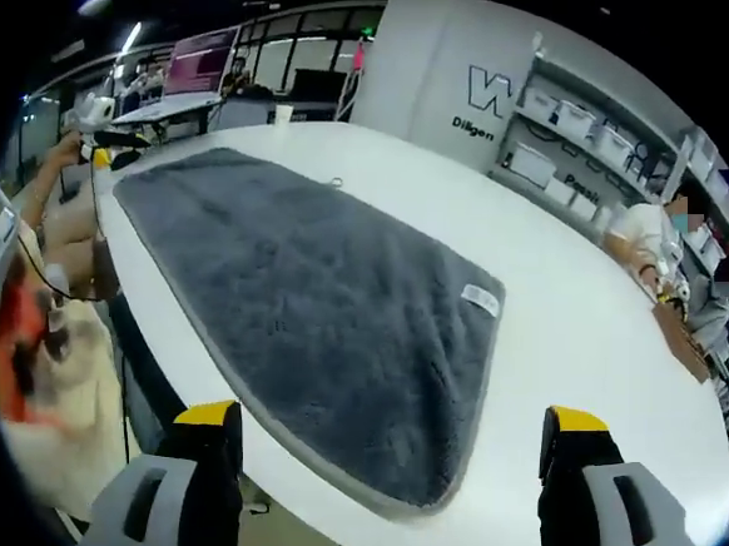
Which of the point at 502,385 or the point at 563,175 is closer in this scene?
the point at 502,385

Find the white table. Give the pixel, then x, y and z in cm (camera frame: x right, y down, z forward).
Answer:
(570, 352), at (28.0, 10.6, 26.9)

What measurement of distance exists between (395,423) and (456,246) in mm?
315

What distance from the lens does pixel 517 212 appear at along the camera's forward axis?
720mm

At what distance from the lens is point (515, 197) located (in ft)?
2.930

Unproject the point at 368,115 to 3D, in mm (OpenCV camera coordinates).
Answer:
(21, -1771, 2604)

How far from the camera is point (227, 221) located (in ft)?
1.052

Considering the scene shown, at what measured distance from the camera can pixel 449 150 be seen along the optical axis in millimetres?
2502

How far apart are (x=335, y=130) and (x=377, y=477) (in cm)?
113.7

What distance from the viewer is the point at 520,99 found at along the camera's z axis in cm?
181.9

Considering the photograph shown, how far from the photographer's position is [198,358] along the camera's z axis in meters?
0.175

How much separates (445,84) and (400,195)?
254.6 cm

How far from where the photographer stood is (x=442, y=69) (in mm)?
2064

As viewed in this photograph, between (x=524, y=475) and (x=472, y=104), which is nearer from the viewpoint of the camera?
(x=524, y=475)

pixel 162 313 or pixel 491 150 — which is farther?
pixel 491 150

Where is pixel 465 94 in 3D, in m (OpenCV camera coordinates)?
(0.987, -1.858, 2.124)

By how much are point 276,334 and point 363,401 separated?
9.1 cm

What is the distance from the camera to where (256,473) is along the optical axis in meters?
0.122
